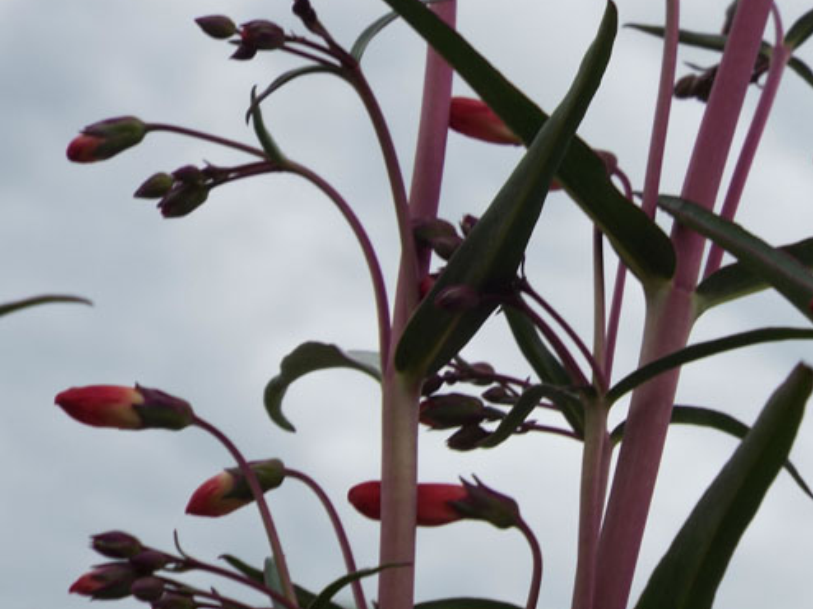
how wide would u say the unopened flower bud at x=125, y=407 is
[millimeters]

around 4 mm

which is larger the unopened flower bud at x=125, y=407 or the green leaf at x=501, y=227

the green leaf

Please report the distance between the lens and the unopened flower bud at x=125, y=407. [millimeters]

around 243 mm

